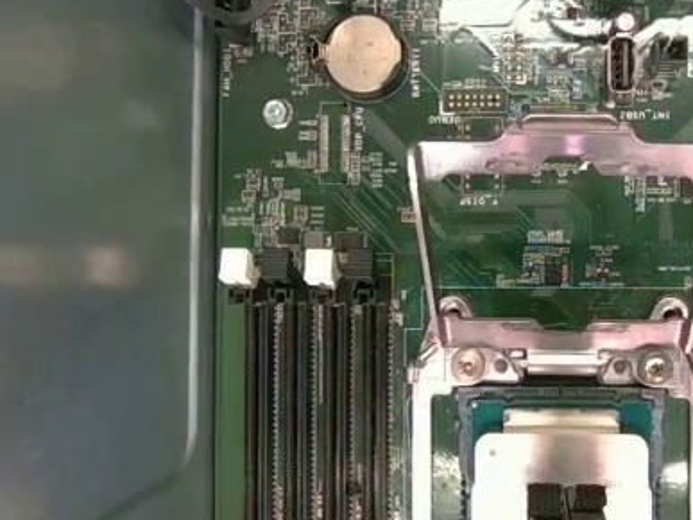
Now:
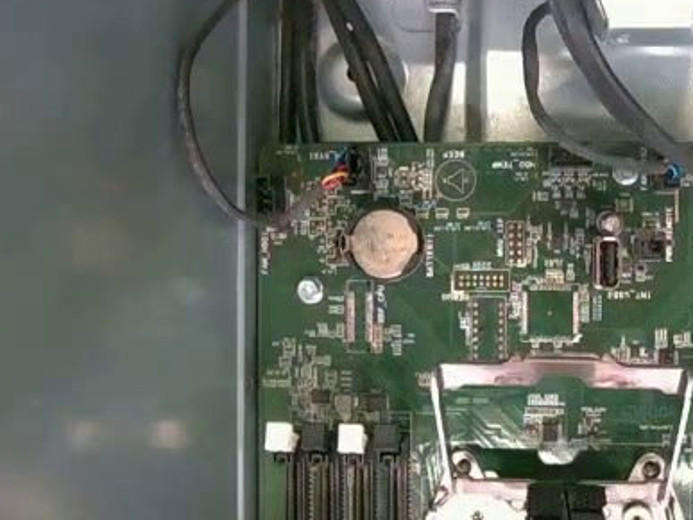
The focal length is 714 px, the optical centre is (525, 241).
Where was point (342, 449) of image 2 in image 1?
[310, 279]
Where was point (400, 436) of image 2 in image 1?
[378, 273]
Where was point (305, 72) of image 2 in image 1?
out of view
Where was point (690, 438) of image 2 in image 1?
out of view
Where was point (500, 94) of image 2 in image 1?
out of view
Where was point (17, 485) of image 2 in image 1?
out of view
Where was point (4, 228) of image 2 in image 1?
out of view
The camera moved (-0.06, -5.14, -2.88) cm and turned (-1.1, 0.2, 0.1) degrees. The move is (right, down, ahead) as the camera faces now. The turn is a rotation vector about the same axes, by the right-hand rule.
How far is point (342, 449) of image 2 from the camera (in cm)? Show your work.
Same point in image 1: (310, 279)
Lens distortion: small
Without the rotation = (310, 279) rotated by (1.1, -0.2, -0.1) degrees = (308, 266)
Disparity in y = 266 − 449 = -183 px
Pixels from centre = 266 − 241 = 25 px
Depth = (focal length × move down − pixels from centre × move ahead) / disparity = (714 × (-5.14) − 25 × (-2.88)) / (-183) = (-3669.96 − (-72)) / (-183) = -3597.96 / (-183) = 19.7 cm
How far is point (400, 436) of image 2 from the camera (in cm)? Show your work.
Same point in image 1: (378, 273)
Lens distortion: small
Without the rotation = (378, 273) rotated by (1.1, -0.2, -0.1) degrees = (376, 260)
Disparity in y = 260 − 436 = -176 px
Pixels from centre = 260 − 241 = 19 px
Depth = (focal length × move down − pixels from centre × move ahead) / disparity = (714 × (-5.14) − 19 × (-2.88)) / (-176) = (-3669.96 − (-54.72)) / (-176) = -3615.24 / (-176) = 20.5 cm
